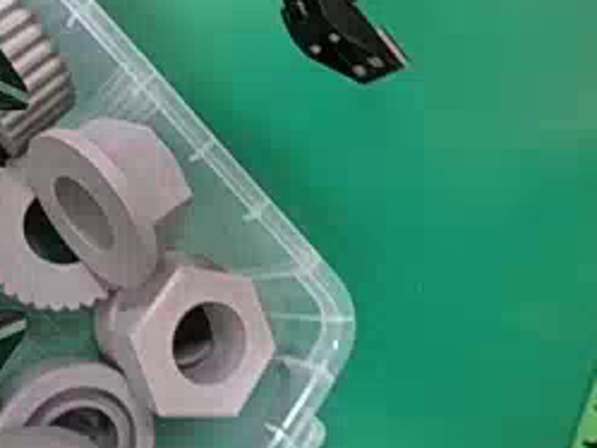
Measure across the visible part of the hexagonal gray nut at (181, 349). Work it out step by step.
True size ~ 9.5 cm
Endpoints: (132, 386), (258, 294)
Size in pixels = sqrt((258 - 132)**2 + (386 - 294)**2) = 156 px
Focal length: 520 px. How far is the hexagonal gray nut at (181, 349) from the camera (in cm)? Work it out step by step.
Distance = focal length * true size / size in pixels = 520 * 9.5 / 156 = 31.7 cm
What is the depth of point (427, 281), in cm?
55.8
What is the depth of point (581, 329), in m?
0.68
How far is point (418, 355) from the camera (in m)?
0.54
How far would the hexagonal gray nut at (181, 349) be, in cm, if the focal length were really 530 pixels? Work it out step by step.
Distance = focal length * true size / size in pixels = 530 * 9.5 / 156 = 32.3 cm
